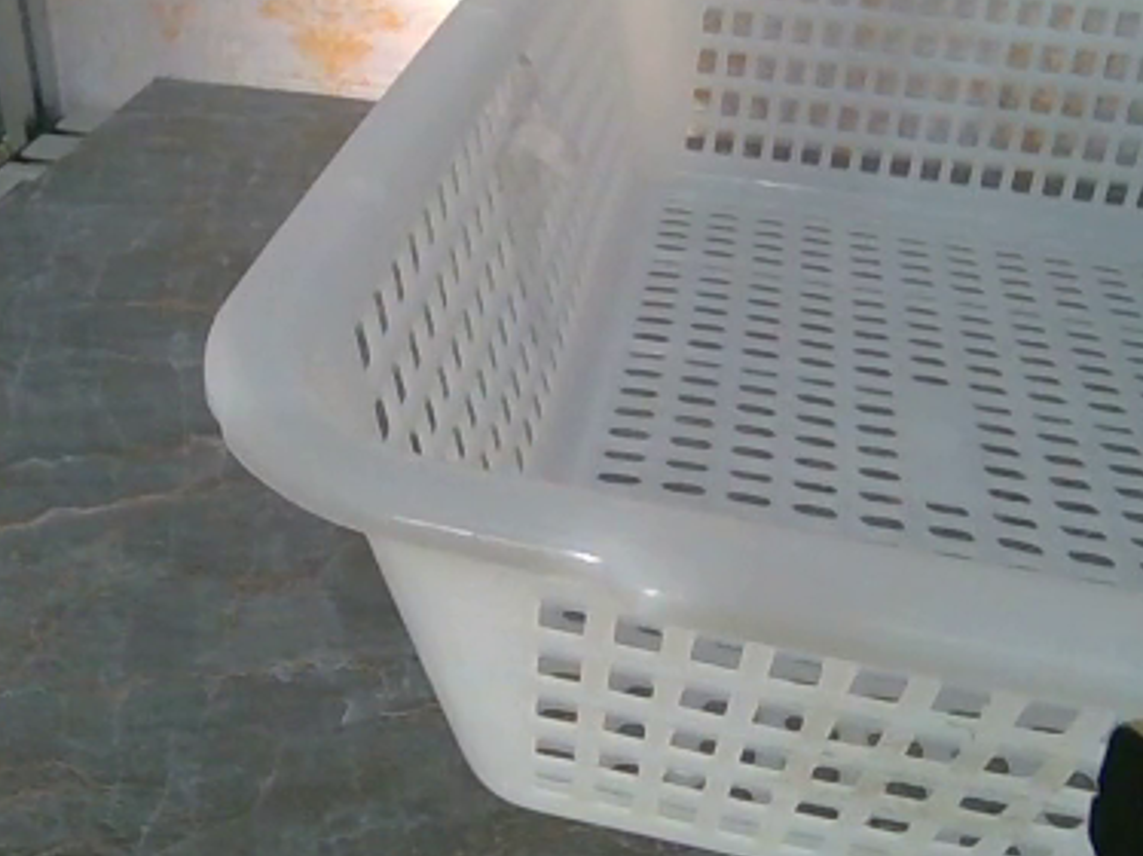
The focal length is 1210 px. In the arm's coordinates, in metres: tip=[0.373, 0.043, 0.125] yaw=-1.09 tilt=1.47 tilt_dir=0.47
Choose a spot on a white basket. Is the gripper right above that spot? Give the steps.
White basket: at (866, 343)
Spot straight below the gripper: below the image
Offset right in the image: about 0.114 m
Offset up in the image: about 0.240 m
Image right, in the arm's axes = (cos(yaw), sin(yaw)) = (cos(-1.09), sin(-1.09)) = (0.462, -0.887)
Image up, in the arm's axes = (-sin(yaw), cos(yaw)) = (0.887, 0.462)
Move = offset right * image right + offset up * image up = 0.114 * (0.462, -0.887) + 0.240 * (0.887, 0.462) = (0.266, 0.010) m
Goal = tip + move = (0.373, 0.043) + (0.266, 0.010) = (0.639, 0.053) m
Distance to move = sqrt(0.266^2 + 0.010^2) = 0.266 m
Lined up (within 0.02 m)? 0.266 >= 0.02, so no
